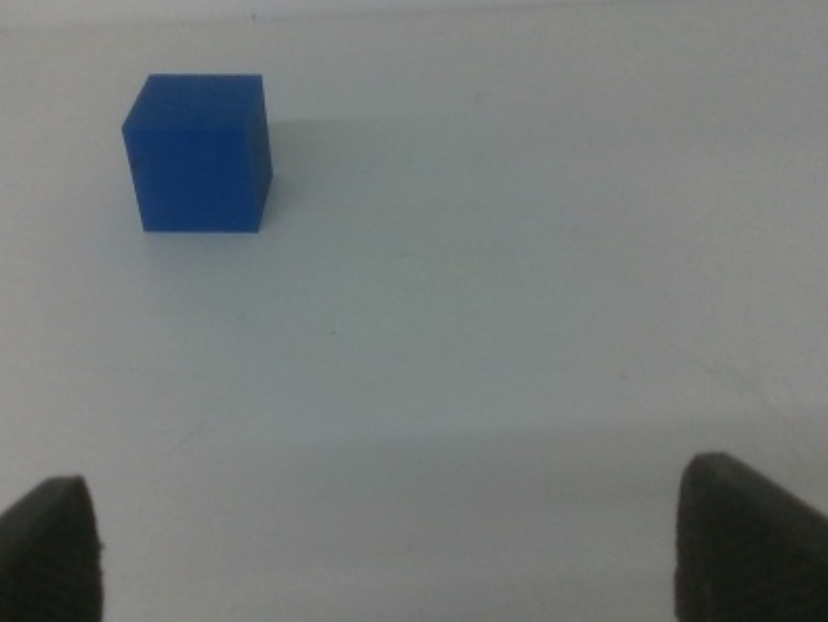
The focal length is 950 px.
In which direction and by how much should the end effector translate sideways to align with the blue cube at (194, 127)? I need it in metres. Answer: left by 0.07 m
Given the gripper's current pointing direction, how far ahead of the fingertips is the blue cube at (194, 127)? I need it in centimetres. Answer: ~26 cm
